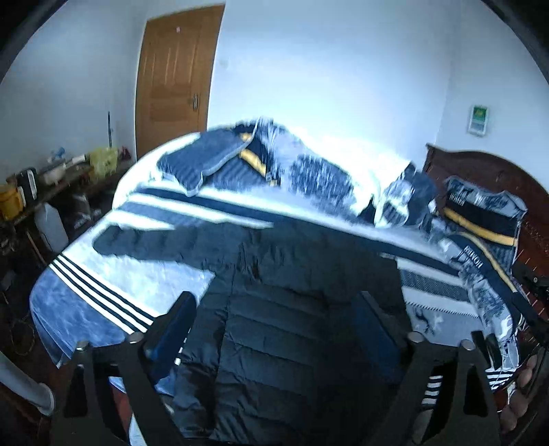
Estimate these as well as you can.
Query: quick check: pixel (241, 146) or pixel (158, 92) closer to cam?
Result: Pixel (241, 146).
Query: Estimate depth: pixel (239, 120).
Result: 184 centimetres.
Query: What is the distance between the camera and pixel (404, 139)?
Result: 169 centimetres.
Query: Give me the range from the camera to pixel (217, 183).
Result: 101 centimetres.
